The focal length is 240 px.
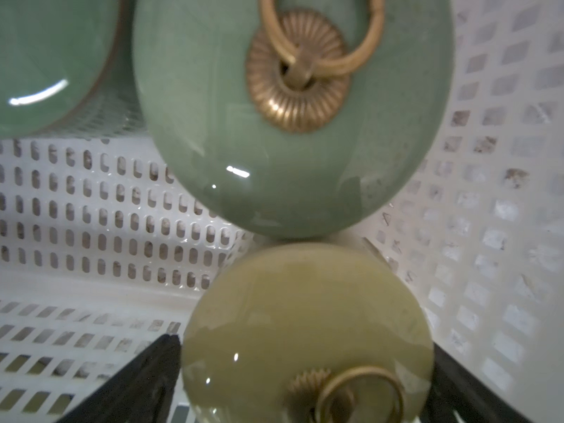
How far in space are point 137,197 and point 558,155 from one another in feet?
0.64

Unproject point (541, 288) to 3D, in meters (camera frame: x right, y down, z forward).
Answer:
(0.080, 0.022, 0.070)

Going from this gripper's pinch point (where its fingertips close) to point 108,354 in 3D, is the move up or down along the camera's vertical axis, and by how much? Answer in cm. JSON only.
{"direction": "down", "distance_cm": 2.1}

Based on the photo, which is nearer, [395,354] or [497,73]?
[395,354]

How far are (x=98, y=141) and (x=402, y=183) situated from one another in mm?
164

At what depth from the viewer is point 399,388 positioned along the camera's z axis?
0.06 meters

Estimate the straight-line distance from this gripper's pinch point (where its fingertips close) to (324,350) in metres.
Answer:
0.04

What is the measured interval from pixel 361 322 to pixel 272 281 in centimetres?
2.6

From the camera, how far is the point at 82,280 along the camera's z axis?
161 mm

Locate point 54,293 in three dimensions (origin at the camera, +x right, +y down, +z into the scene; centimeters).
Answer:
(-14.5, 4.9, 15.9)

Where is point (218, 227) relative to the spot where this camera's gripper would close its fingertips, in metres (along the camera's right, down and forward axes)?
(-0.046, -0.041, 0.060)

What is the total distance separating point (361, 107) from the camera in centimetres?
5.0

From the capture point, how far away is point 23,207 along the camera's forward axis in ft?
0.50

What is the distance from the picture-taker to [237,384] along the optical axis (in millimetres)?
65

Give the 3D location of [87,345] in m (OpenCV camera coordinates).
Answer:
(-0.105, 0.068, 0.134)

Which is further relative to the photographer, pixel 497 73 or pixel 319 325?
pixel 497 73

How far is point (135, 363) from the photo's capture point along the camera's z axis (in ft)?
0.26

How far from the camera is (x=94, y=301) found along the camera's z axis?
0.518 ft

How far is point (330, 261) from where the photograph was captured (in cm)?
6.5

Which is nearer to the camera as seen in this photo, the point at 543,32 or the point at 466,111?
the point at 543,32

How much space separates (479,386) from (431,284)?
4.7cm

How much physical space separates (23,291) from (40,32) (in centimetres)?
17.4

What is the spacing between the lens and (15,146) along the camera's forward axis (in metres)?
0.14

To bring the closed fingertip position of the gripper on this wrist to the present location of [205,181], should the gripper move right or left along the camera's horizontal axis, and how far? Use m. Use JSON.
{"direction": "left", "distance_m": 0.024}

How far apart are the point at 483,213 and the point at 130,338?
0.19 m
